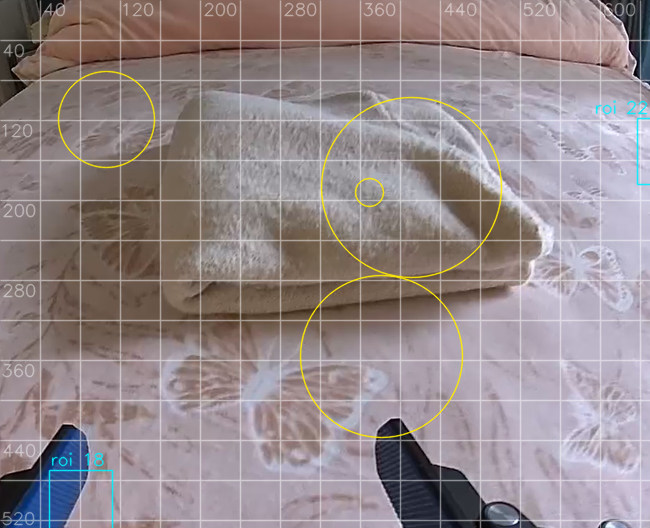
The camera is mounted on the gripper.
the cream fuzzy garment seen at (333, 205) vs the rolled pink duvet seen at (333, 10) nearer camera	The cream fuzzy garment
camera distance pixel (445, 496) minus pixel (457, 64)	-29.5 in
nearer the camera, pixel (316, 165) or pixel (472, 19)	Pixel (316, 165)
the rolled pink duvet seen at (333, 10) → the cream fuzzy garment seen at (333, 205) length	31.4 in
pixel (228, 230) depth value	9.6 in
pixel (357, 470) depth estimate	7.6 in
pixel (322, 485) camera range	7.3 in
